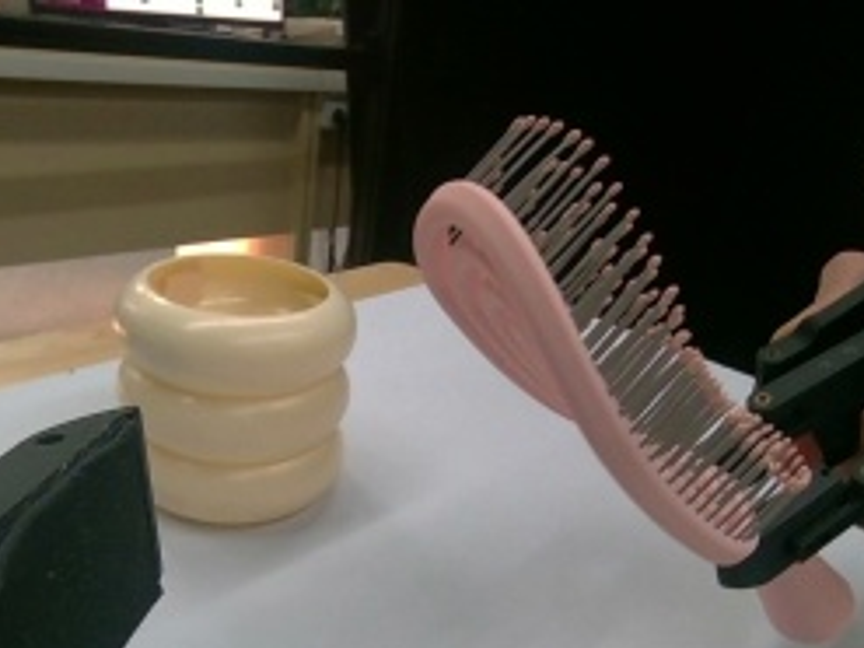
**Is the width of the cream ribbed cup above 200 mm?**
nope

